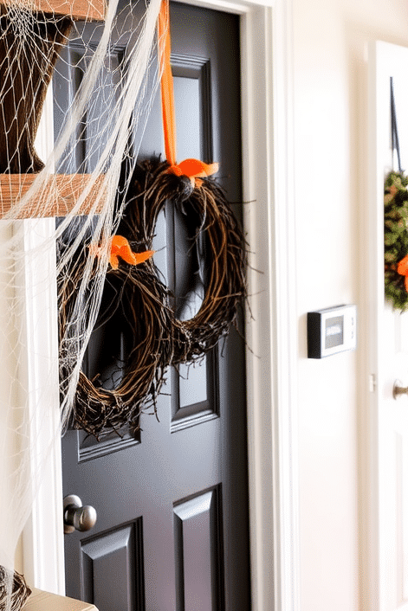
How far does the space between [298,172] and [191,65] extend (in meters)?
0.50

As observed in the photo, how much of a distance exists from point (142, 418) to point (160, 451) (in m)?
0.12

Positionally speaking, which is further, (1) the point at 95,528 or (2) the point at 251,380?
(2) the point at 251,380

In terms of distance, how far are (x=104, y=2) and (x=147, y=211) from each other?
0.69m

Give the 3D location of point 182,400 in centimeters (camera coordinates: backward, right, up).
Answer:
(-242, -5, -23)

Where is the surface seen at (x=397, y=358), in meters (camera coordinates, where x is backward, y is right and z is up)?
(-3.18, 0.60, -0.16)

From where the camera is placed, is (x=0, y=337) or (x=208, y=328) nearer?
(x=0, y=337)

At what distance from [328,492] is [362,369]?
39 cm

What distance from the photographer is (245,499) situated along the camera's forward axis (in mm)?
2698

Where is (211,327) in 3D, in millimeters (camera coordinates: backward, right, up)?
(-2356, 17, -51)

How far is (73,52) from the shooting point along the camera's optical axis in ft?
6.32

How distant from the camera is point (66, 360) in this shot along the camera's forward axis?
149 centimetres

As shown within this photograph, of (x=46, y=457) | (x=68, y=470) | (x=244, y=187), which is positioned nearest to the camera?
(x=46, y=457)

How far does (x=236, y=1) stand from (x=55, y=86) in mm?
729

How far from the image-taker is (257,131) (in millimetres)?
2575

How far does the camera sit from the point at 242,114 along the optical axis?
2579mm

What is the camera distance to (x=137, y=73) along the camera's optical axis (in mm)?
1319

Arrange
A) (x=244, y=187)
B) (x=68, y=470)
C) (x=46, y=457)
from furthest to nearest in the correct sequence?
1. (x=244, y=187)
2. (x=68, y=470)
3. (x=46, y=457)

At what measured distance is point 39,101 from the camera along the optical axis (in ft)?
4.95

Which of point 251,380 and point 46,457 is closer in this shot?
point 46,457

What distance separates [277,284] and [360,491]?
33.6 inches

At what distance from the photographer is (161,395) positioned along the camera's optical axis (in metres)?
2.33

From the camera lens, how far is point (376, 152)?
2.95 metres
